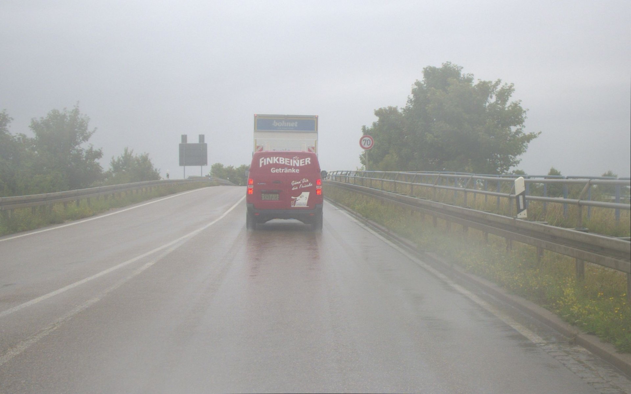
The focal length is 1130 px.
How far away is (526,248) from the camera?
17176 mm

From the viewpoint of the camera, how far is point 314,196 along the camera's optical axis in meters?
26.1

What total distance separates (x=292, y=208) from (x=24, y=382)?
1812cm

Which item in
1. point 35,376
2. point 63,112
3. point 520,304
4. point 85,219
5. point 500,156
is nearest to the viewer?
point 35,376

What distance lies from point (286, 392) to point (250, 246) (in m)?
18.4

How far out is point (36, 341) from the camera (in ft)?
32.6

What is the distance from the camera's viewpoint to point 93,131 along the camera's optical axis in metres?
58.1

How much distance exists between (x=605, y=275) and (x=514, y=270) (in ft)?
5.64

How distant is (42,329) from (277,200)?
15.7 metres

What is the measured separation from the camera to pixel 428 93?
64.2 m

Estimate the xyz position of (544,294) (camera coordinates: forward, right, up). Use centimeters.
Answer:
(1243, 255, -111)

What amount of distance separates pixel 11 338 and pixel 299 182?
16248 millimetres

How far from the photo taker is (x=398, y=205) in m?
33.9

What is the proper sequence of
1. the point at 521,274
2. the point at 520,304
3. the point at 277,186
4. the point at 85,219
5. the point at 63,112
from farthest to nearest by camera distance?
the point at 63,112
the point at 85,219
the point at 277,186
the point at 521,274
the point at 520,304

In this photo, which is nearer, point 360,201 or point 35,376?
point 35,376

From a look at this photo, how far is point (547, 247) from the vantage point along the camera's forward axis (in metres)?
14.0

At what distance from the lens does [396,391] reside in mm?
7693

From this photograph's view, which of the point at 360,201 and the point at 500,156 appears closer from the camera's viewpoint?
the point at 360,201

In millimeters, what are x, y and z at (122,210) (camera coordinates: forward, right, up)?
(37439, -6358, -570)

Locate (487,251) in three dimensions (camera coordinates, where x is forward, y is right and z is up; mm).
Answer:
(17499, 2700, -895)

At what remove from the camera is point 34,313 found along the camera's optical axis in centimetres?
1173

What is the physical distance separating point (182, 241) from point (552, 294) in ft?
37.9

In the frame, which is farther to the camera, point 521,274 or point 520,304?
point 521,274
